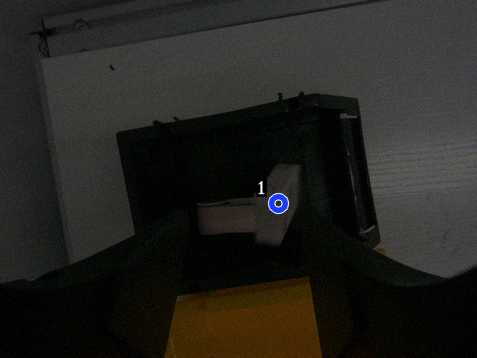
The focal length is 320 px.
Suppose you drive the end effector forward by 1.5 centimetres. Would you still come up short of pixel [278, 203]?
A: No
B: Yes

B: Yes

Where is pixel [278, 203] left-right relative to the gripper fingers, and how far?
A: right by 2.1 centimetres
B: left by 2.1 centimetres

A: right by 2.1 centimetres

